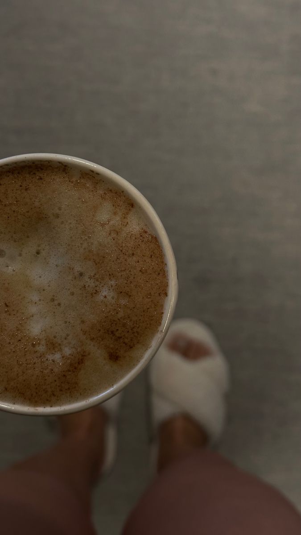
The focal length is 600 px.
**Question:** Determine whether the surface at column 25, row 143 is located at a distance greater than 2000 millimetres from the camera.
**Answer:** no

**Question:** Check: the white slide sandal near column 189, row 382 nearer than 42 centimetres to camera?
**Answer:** no

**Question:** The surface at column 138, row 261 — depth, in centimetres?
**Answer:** roughly 52.8 centimetres

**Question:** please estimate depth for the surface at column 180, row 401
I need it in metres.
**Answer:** roughly 0.901 metres

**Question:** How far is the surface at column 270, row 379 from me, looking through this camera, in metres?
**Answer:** roughly 0.930 metres

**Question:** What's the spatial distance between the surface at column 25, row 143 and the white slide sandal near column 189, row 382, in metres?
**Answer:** roughly 0.442 metres

